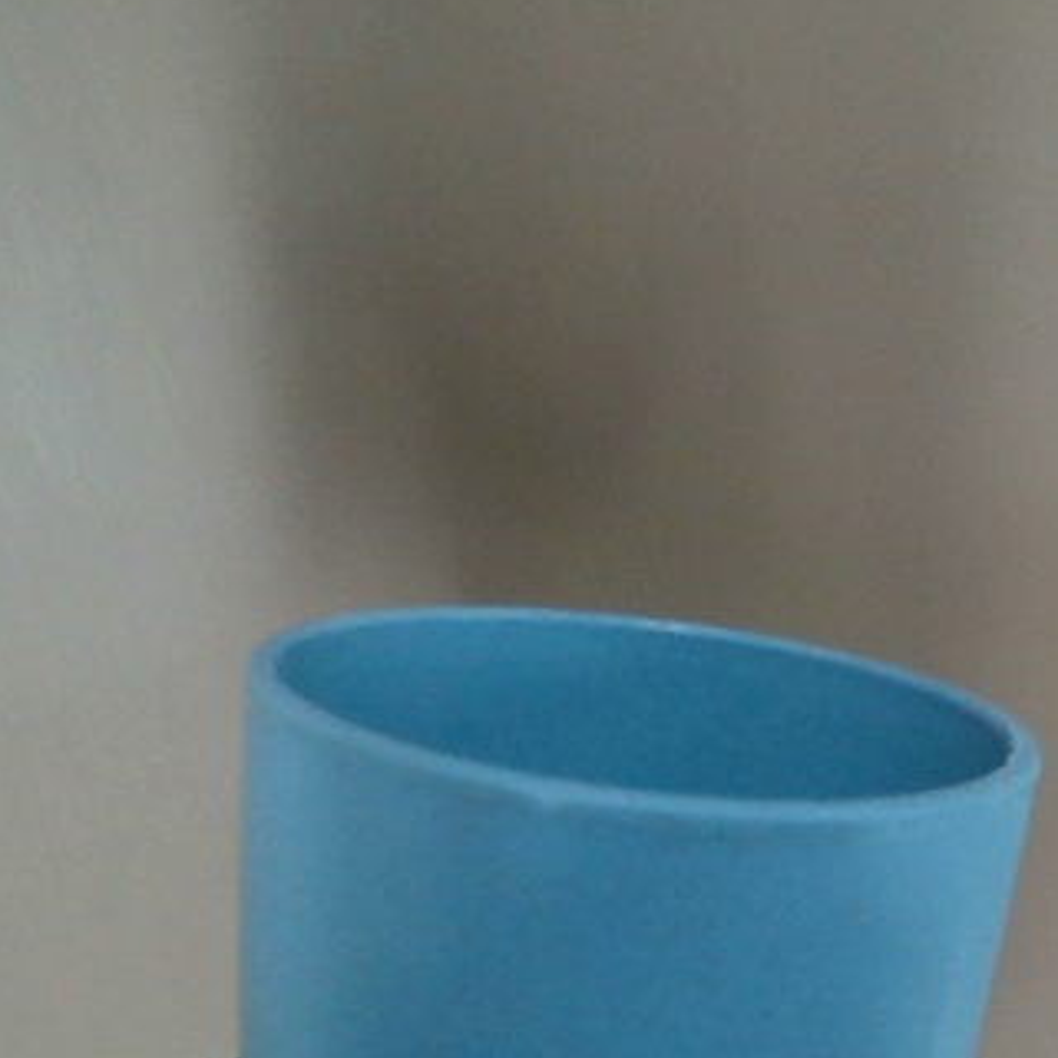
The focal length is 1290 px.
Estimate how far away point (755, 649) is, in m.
0.176
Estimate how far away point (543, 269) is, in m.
0.312
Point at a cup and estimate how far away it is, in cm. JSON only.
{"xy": [626, 904], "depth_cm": 10.1}
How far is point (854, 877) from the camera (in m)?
0.107
